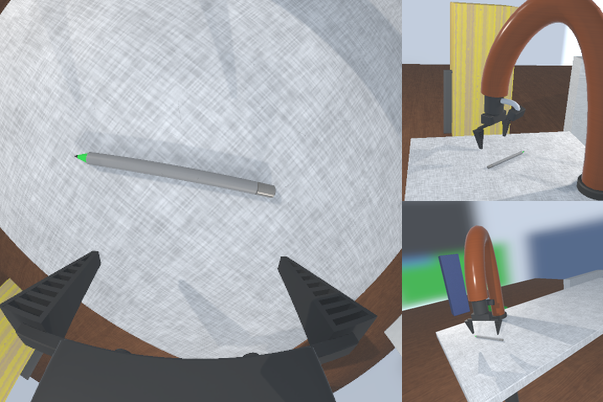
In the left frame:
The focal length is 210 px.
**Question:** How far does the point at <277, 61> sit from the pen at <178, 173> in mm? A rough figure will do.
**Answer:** 105

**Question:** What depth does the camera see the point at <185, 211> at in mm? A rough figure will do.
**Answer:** 145

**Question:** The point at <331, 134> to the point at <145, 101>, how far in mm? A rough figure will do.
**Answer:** 136

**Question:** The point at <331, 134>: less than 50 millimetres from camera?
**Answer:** nope

